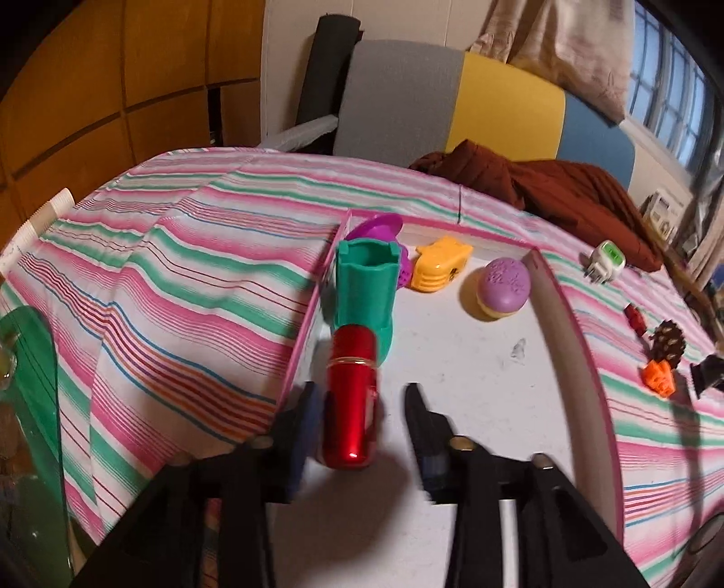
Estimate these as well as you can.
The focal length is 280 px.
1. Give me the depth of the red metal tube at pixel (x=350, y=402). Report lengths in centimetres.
The red metal tube at pixel (x=350, y=402) sits about 11.2 cm away.
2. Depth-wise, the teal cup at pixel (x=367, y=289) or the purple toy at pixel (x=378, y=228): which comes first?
The teal cup, by the look of it.
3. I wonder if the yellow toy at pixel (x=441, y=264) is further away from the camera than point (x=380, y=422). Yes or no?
Yes.
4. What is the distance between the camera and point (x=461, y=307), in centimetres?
20.0 cm.
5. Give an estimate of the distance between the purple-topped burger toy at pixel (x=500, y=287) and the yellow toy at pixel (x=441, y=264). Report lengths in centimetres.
Around 4.7 cm, point to point.
